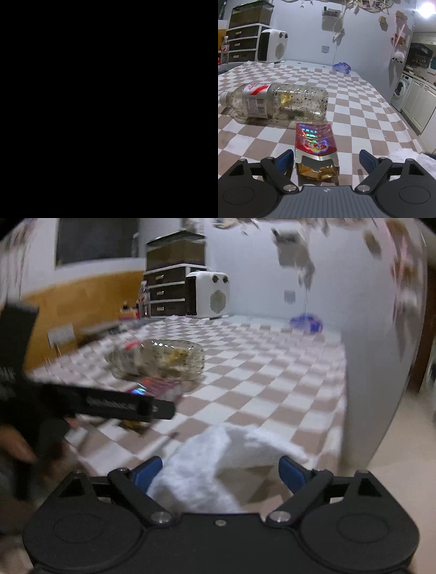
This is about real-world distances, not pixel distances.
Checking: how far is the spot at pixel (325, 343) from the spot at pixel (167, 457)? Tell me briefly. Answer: Best guess: 0.561 m.
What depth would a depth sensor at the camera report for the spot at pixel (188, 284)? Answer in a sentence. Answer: It's roughly 0.747 m from the lens.
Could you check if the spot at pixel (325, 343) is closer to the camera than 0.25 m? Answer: No.
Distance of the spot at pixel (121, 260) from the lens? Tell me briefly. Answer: Depth: 0.973 m.
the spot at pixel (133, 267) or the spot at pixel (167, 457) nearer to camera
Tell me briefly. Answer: Should be the spot at pixel (167, 457).
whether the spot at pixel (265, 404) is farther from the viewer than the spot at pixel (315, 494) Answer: Yes.
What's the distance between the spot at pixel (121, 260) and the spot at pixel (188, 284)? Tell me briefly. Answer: approx 0.747 m
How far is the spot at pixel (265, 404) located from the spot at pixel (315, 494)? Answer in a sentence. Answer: I'd say 0.198 m.
